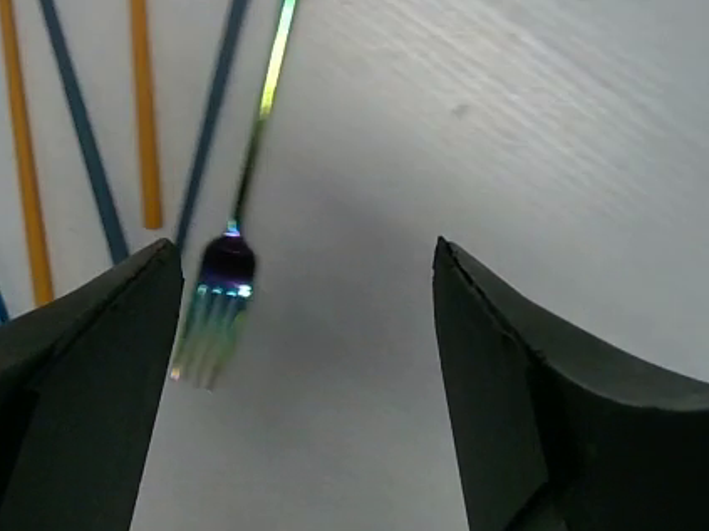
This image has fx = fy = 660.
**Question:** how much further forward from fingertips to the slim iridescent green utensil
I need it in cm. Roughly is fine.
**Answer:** 4

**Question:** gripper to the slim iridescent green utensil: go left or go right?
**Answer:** left

